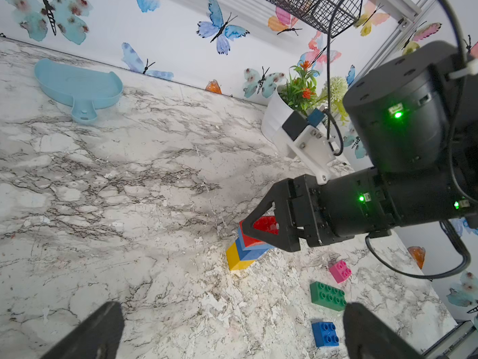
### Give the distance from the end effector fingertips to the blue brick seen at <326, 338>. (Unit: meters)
0.351 meters.

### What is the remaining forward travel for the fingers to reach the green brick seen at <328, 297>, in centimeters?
21.2 centimeters.

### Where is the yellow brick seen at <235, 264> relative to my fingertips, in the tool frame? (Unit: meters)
Right 0.009 meters, down 0.183 meters and forward 0.203 meters.

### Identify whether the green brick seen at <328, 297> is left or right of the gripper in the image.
Right.

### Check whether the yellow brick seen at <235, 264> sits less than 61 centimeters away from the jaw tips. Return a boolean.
True

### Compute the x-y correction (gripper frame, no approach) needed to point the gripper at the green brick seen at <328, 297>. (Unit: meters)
Right 0.173 meters and down 0.264 meters.

